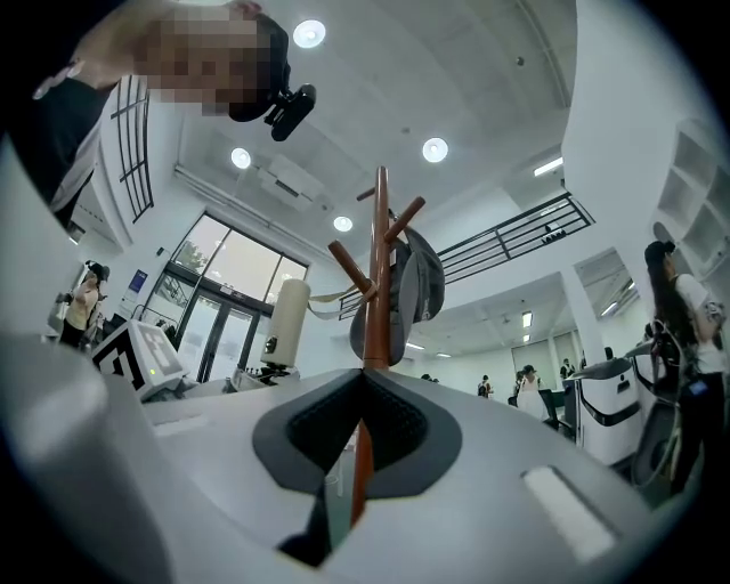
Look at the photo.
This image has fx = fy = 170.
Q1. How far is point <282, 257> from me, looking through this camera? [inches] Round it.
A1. It's roughly 178 in from the lens.

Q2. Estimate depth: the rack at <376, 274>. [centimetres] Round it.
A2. 24 cm or so.

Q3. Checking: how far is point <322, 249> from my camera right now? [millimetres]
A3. Somewhere near 4768 mm.

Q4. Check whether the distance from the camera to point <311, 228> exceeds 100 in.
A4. Yes.

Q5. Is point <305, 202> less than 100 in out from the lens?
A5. No.

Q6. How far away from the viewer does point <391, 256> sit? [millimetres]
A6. It's 270 mm away.

